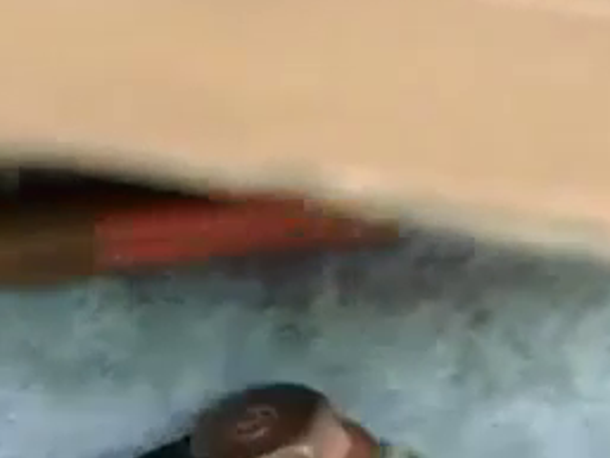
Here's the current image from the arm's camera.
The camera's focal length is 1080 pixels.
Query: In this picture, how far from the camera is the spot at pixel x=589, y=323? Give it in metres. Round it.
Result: 0.12 metres
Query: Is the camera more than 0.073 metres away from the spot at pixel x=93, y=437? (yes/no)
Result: yes
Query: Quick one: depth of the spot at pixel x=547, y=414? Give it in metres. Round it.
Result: 0.12 metres
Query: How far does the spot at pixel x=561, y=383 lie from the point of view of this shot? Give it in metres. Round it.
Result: 0.12 metres
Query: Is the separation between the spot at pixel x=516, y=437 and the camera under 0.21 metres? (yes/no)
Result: yes
